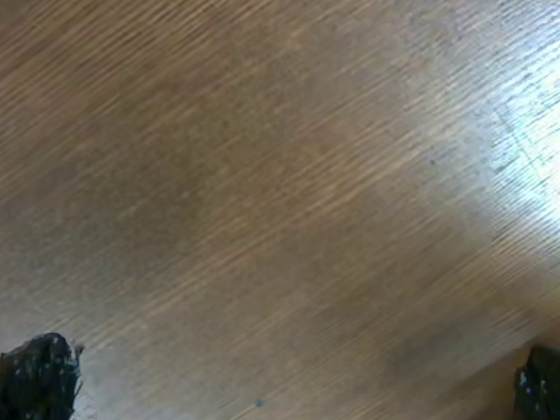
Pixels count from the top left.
In three-dimensional space, how far apart are the point at (275, 208) and the point at (399, 10)?
~85 mm
Distance, the point at (32, 253) to the point at (451, 204)?
~165 mm
Let me check the distance from the point at (546, 355) to the point at (150, 358).
~159 mm
Which of these two is further from the camera: the point at (399, 10), the point at (546, 355)?
The point at (399, 10)
Compute the depth of the point at (150, 358) in camera coordinates.
~202 mm
